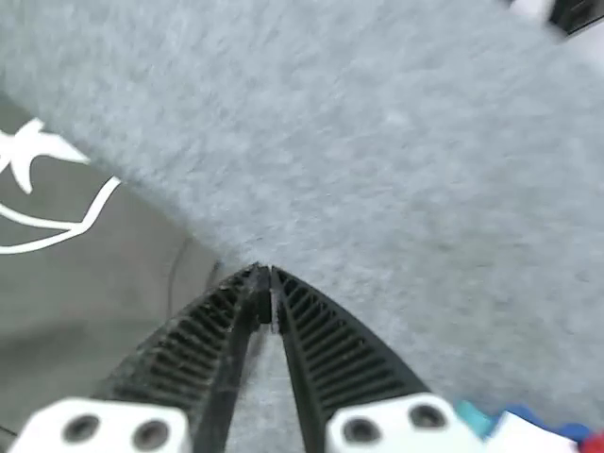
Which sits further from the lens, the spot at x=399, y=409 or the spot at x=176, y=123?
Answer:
spot at x=176, y=123
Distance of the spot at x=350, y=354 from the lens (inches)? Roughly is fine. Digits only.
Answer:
4
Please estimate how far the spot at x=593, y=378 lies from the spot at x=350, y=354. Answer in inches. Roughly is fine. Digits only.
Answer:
11
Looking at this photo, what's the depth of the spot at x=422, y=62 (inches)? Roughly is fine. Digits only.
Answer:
11
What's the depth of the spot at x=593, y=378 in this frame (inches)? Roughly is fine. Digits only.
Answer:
12
